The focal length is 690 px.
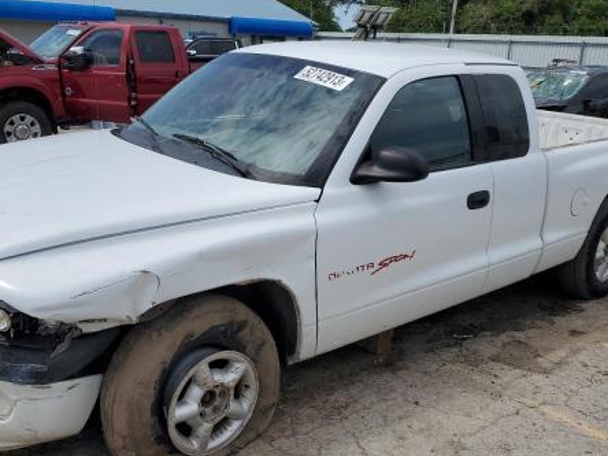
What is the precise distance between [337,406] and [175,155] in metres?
1.54

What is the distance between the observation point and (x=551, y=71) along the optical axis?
1280cm

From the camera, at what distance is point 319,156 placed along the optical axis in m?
3.22

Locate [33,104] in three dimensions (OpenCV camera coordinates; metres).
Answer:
(-4.04, -1.84, 10.22)

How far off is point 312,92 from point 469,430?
1.88 meters

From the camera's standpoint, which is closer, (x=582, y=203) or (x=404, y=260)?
(x=404, y=260)

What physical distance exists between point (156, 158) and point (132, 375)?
3.92 feet

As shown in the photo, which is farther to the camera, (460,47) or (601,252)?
(460,47)

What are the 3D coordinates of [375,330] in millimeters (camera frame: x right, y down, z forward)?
(372, 533, 3578)

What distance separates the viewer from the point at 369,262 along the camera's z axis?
10.9 ft

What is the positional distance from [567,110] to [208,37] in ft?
34.2

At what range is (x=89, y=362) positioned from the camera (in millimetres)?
2526

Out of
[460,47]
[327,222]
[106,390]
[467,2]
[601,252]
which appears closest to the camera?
[106,390]

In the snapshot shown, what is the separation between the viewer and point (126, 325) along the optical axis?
2668 mm

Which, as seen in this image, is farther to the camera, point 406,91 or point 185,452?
point 406,91

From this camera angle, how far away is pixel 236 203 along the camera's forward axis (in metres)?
2.89

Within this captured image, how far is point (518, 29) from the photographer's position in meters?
41.3

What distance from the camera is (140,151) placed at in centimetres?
353

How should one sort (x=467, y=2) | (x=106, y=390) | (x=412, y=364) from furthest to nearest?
1. (x=467, y=2)
2. (x=412, y=364)
3. (x=106, y=390)

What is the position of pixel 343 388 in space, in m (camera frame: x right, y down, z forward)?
(0.21, 0.89, 3.80)

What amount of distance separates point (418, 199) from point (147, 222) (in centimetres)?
148

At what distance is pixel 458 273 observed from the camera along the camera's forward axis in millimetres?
3883

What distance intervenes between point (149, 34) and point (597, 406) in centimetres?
892
